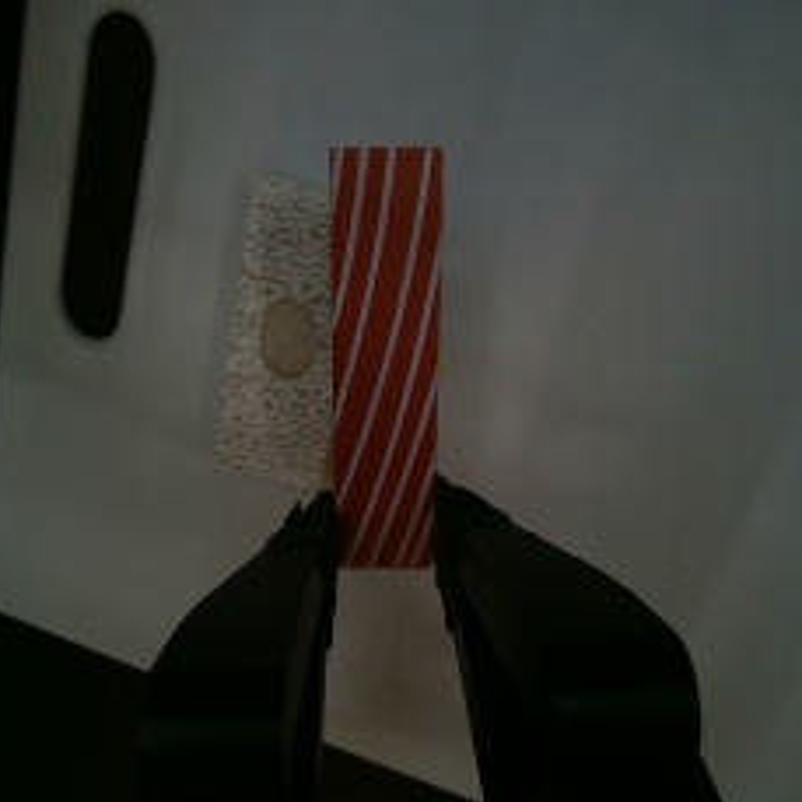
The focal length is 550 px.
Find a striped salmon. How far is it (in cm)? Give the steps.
Position in the image: (383, 355)
Endpoints: (334, 358), (436, 358)
Apparent size = 436 - 334 = 102 px
Real size ≈ 2.4 cm
Distance from the camera = focal length * real size / apparent size = 550 * 2.4 / 102 = 12.9 cm
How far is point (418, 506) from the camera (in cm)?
13.6
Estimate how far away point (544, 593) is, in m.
0.087
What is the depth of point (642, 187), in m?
0.176
